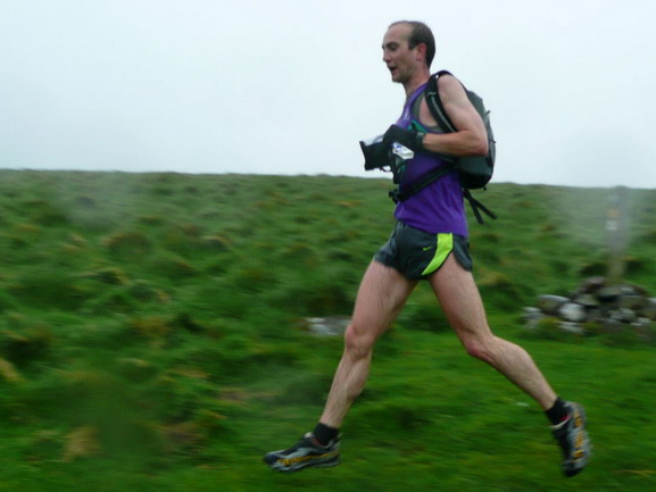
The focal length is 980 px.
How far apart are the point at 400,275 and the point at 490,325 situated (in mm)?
4274

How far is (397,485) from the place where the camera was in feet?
15.4

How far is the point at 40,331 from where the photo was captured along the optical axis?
6.62 m

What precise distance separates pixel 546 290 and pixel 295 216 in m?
5.87

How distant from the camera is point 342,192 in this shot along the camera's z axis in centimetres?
1916

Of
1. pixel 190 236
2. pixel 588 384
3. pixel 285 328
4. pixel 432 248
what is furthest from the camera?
pixel 190 236

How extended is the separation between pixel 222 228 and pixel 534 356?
6.55 meters

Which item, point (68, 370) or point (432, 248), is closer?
point (432, 248)

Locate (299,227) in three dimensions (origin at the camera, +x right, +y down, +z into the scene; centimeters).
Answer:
(-40, -26, 1387)

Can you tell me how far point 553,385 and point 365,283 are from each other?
234cm

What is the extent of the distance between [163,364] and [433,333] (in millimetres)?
2662

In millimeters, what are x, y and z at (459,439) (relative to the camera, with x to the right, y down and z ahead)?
(730, 1070, 5413)

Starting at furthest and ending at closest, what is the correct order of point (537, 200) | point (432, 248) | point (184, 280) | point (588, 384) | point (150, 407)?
point (537, 200), point (184, 280), point (588, 384), point (150, 407), point (432, 248)

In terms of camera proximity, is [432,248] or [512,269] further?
[512,269]

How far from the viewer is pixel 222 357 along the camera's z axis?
6.73 meters

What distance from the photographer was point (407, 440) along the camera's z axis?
5.43 metres

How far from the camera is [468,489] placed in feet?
15.4

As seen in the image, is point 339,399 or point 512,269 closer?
point 339,399

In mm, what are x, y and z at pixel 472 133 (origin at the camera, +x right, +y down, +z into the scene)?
(641, -500, 4343)

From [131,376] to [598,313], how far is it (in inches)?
175

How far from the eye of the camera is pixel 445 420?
18.6 feet

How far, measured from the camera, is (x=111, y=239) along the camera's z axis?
1122 centimetres

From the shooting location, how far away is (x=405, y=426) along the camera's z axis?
5613 millimetres
